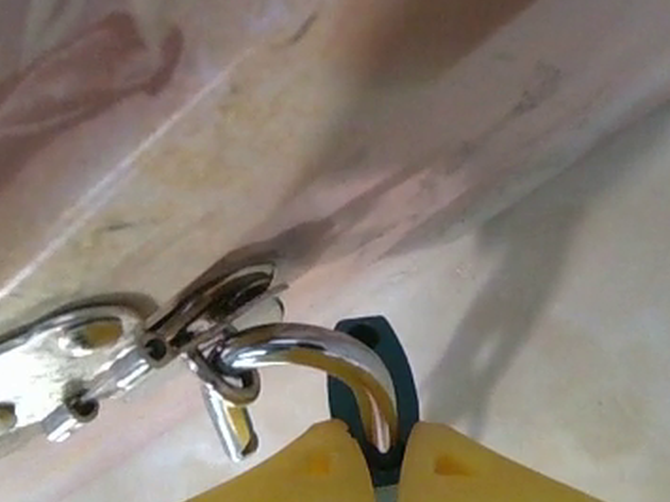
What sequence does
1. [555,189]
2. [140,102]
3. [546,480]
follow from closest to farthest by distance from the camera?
[140,102] → [546,480] → [555,189]

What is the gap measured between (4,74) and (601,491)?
10.1 cm

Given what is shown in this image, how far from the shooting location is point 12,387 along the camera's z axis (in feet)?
0.239

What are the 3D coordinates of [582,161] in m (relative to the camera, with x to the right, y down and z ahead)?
(0.039, -0.014, 0.114)

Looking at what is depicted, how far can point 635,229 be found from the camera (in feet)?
0.361

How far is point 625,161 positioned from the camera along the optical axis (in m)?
0.110

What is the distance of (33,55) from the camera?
5.3 centimetres

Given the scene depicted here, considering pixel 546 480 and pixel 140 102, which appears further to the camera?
pixel 546 480

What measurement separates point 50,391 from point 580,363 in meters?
0.076

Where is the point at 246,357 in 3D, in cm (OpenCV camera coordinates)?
(-1.0, 1.2, 8.8)

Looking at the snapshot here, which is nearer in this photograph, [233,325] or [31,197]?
[31,197]

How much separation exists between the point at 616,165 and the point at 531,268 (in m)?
0.021

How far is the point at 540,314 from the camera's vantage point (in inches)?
4.64

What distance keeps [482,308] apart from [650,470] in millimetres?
35

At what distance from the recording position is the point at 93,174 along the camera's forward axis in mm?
54

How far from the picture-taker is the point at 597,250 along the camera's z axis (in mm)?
113

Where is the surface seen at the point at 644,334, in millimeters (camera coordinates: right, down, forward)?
(46, 12, 110)

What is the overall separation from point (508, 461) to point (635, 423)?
39 mm

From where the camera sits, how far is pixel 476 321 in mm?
124

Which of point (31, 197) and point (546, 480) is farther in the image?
point (546, 480)

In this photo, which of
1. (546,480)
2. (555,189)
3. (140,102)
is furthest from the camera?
(555,189)

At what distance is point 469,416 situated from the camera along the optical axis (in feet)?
0.409

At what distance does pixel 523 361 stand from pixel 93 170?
8.5 centimetres
